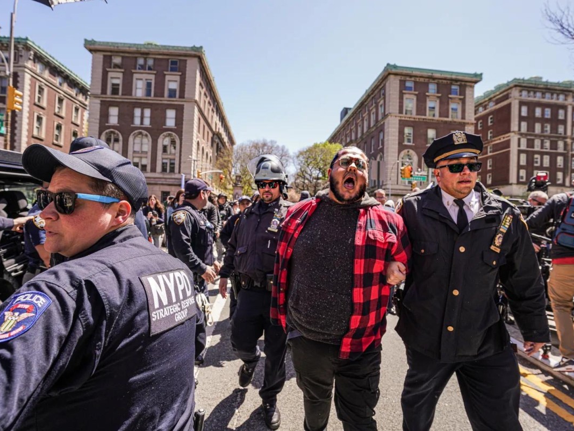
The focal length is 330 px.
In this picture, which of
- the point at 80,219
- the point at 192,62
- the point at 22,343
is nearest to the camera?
the point at 22,343

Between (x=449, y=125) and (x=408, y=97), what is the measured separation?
22.5 feet

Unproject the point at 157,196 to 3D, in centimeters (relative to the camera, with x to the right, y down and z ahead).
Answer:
(-1498, -224, 3858)

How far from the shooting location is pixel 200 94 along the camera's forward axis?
42496 mm

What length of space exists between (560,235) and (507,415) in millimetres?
2680

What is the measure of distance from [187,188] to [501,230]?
3706mm

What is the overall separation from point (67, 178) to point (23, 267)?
138 inches

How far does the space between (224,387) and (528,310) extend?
286cm

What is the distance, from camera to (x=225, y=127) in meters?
69.7

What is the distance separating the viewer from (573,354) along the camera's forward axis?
146 inches

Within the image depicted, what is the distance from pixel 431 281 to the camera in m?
2.23

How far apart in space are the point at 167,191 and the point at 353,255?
131ft

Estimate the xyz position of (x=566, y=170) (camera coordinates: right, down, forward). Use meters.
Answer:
(51.59, -8.23, 59.94)

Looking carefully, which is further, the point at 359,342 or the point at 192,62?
the point at 192,62

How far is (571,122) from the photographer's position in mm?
59981

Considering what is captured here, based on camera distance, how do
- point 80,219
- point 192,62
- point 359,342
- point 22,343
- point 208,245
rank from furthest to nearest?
point 192,62 → point 208,245 → point 359,342 → point 80,219 → point 22,343

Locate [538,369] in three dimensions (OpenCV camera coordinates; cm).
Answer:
(298, 182, 386)

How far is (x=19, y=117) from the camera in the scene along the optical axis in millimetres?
35806

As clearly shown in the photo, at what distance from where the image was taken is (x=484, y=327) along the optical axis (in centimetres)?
217

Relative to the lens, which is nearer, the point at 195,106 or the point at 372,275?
the point at 372,275

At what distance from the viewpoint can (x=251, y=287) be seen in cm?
333

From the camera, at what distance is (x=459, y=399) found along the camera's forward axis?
3.16 m
